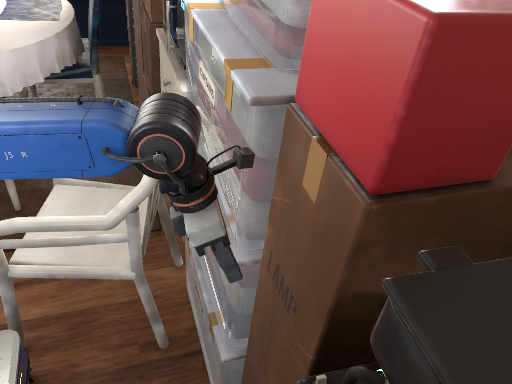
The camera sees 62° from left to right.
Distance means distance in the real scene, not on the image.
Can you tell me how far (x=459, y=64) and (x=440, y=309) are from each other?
246 millimetres

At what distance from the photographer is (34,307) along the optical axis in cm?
176.5

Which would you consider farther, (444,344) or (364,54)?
(364,54)

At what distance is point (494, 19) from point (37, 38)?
7.084ft

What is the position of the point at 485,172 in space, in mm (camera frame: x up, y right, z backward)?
(26, 304, -568)

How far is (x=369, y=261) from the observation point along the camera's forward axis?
59.6 centimetres

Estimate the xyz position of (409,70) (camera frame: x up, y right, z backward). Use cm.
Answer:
(12.3, 15.5, -43.3)

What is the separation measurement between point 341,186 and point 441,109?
0.519 ft

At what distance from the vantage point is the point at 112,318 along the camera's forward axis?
1763 millimetres

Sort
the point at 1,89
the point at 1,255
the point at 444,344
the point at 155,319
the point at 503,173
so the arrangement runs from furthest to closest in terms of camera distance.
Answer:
1. the point at 1,89
2. the point at 155,319
3. the point at 1,255
4. the point at 503,173
5. the point at 444,344

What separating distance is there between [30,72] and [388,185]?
204.7 cm

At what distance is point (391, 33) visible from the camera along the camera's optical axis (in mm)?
453

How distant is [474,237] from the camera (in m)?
0.645

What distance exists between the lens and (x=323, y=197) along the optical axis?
0.624 meters

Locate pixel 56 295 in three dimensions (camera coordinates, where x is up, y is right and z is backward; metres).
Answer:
(-0.440, -0.848, -1.821)

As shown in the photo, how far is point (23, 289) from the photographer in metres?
1.827

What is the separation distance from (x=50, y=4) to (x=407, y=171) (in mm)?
2604

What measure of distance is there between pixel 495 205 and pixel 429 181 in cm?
14.0

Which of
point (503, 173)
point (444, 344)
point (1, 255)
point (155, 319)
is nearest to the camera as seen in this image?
point (444, 344)

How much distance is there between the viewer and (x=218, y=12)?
1067 millimetres

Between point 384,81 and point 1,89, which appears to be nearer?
point 384,81

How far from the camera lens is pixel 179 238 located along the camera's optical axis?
2160 mm
